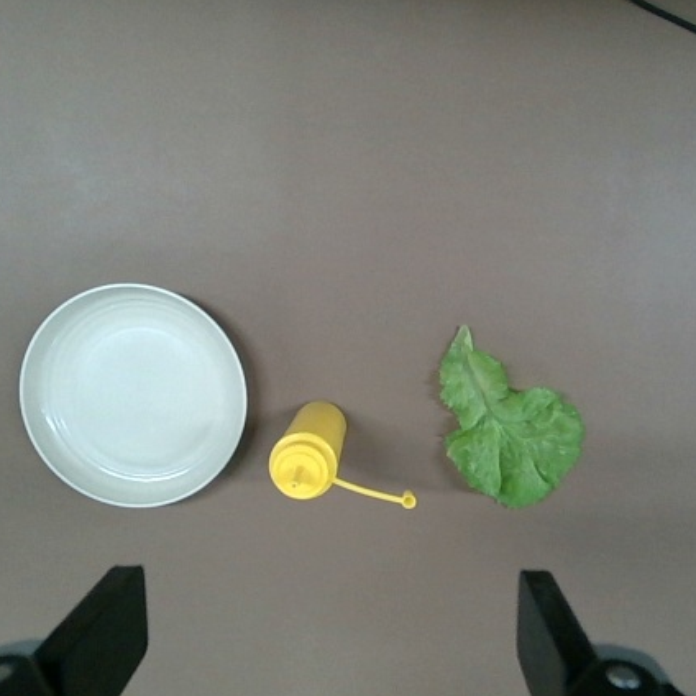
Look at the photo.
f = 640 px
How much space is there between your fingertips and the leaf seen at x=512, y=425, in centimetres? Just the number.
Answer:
41.6
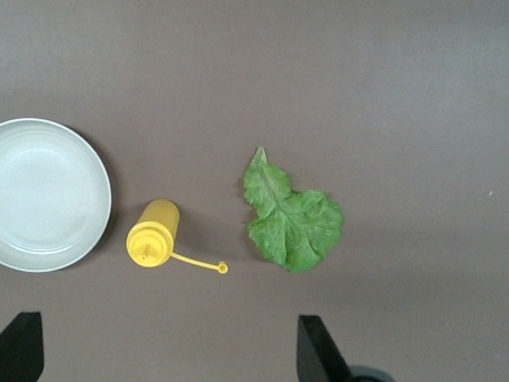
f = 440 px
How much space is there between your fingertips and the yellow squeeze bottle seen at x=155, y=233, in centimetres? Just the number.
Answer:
26.6
